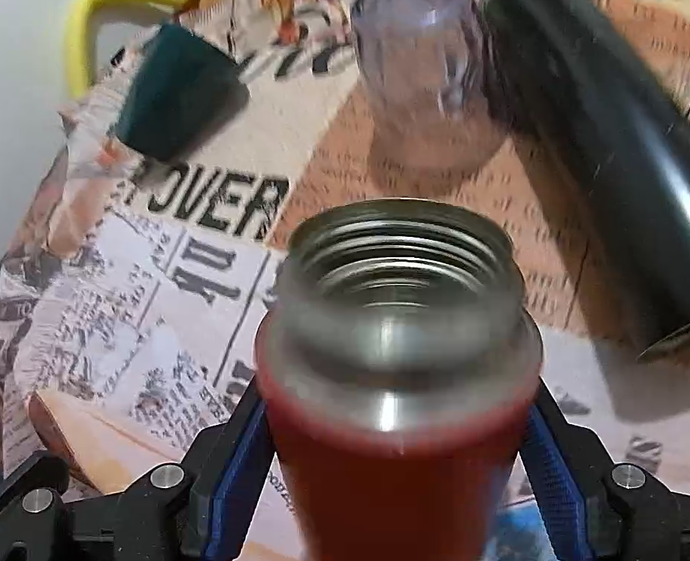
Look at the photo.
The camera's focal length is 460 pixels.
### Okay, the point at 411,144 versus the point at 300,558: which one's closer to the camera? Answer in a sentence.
In the depth comparison of the point at 411,144 and the point at 300,558, the closer one is the point at 300,558.

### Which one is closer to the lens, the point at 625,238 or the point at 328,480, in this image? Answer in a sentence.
The nearer to the camera, of the point at 625,238 and the point at 328,480, is the point at 328,480.

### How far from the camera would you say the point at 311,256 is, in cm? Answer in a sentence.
The camera is separated from the point at 311,256 by 9.5 cm.

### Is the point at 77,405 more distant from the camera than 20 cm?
Yes

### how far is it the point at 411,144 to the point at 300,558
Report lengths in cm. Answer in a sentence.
In the real scene, the point at 411,144 and the point at 300,558 are separated by 19.9 cm, point to point.

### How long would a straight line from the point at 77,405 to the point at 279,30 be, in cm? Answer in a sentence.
distance from the point at 77,405 to the point at 279,30 is roughly 41.5 cm

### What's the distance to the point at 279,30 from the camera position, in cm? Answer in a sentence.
From where the picture was taken, the point at 279,30 is about 45.4 cm away.

